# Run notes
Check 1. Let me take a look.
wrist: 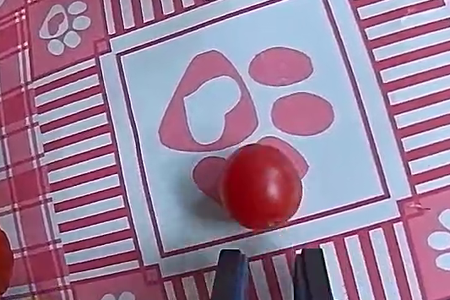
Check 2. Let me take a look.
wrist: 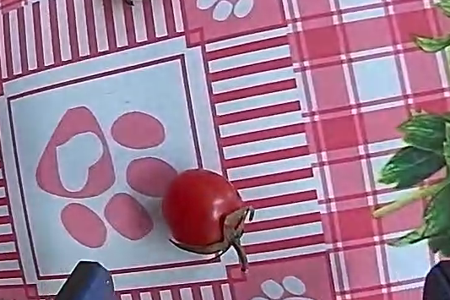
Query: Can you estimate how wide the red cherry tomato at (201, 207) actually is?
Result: 2.3 centimeters
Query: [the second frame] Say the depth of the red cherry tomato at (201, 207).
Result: 13.4 centimeters
